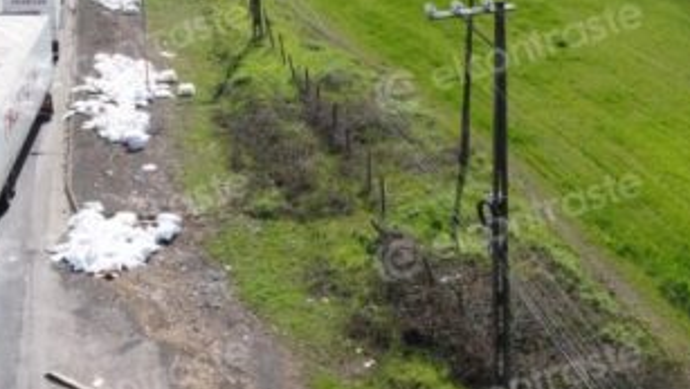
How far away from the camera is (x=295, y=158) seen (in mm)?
44087

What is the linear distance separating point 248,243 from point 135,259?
3.33 m

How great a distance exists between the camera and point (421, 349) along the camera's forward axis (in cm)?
3270

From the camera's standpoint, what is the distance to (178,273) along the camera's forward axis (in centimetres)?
3716

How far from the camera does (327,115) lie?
48217 millimetres

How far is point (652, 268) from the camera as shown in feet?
125

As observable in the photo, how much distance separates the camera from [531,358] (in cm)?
3203

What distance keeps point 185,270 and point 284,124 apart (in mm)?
11119

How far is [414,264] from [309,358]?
5.13m

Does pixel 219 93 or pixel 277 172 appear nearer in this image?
pixel 277 172

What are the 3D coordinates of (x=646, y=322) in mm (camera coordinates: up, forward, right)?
(-3309, 34865, 7744)

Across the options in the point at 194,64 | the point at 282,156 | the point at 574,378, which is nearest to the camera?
the point at 574,378

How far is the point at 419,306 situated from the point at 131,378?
7.54 metres

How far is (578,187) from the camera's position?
43426 mm

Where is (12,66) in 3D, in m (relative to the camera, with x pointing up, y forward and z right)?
(4.13, 43.28, -10.74)

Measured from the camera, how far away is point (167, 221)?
3974cm

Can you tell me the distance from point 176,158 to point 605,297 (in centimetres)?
1628

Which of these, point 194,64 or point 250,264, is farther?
point 194,64

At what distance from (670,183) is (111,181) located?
58.9 ft

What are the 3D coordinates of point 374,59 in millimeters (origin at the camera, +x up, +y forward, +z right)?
(5623, 56765, 1201)

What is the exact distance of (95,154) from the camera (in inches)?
1787

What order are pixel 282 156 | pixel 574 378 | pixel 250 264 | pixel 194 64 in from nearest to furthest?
pixel 574 378 → pixel 250 264 → pixel 282 156 → pixel 194 64

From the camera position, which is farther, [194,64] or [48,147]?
[194,64]
